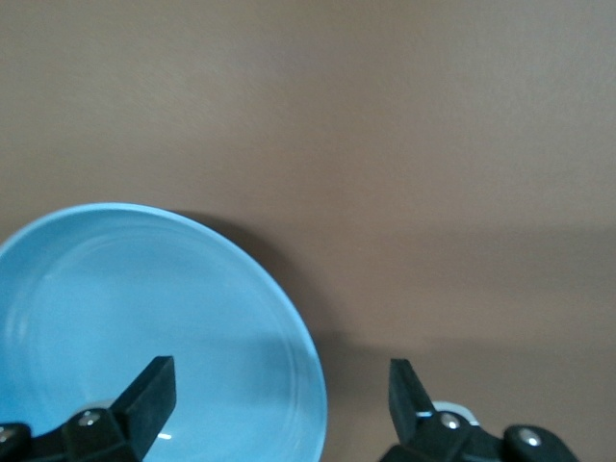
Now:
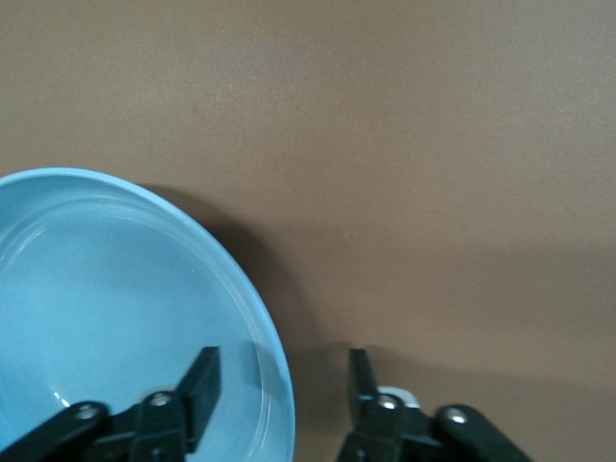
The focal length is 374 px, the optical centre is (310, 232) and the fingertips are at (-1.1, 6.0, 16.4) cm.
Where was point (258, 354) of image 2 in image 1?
[285, 342]
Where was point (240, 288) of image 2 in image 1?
[266, 288]
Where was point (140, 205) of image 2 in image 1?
[174, 229]
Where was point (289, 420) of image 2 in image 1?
[321, 394]
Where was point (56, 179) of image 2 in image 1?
[101, 212]
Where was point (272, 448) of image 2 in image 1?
[306, 421]
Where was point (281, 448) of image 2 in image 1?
[314, 422]
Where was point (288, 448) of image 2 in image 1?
[320, 422]
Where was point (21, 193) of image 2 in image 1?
[68, 225]
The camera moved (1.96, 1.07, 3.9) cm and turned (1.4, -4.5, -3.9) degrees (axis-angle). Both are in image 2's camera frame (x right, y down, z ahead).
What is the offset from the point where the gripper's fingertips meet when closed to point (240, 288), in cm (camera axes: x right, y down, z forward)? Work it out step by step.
Match in image 1: (266, 288)
Lens distortion: small
Corrected for the turn = (266, 288) rotated by (-1.4, 4.5, 3.9) degrees = (291, 295)
Shift in x = 291 - 240 = 51 px
Pixels from centre = 291 - 310 = -19 px
Depth = (focal length × move right - pixels from centre × move ahead) / shift = (374 × 1.96 - (-19) × 3.9) / 51 = (733.04 - (-74.1)) / 51 = 807.14 / 51 = 15.8 cm
Right of the camera = (x - centre x) × depth / focal length = (240 - 310) × 15.8 / 374 = -3.0 cm
Down from the camera = (y - centre y) × depth / focal length = (288 - 232) × 15.8 / 374 = 2.4 cm
Offset = (right, down, depth) - fingertips = (-3.0, 2.4, 15.8) - (-1.1, 6.0, 16.4) = (-1.9, -3.6, -0.6) cm
If I closed now, would that point be between the fingertips? no
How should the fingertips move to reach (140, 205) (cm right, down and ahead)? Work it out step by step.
Match in image 1: (174, 229)
Lens distortion: small
Corrected for the turn = (174, 229) rotated by (-1.4, 4.5, 3.9) degrees = (207, 230)
Shift in x = 207 - 140 = 67 px
Pixels from centre = 207 - 310 = -103 px
Depth = (focal length × move right - pixels from centre × move ahead) / shift = (374 × 1.96 - (-103) × 3.9) / 67 = (733.04 - (-401.7)) / 67 = 1134.74 / 67 = 16.9 cm
Right of the camera = (x - centre x) × depth / focal length = (140 - 310) × 16.9 / 374 = -7.7 cm
Down from the camera = (y - centre y) × depth / focal length = (205 - 232) × 16.9 / 374 = -1.2 cm
Offset = (right, down, depth) - fingertips = (-7.7, -1.2, 16.9) - (-1.1, 6.0, 16.4) = (-6.6, -7.2, 0.5) cm
If I closed now, would that point be between the fingertips? no
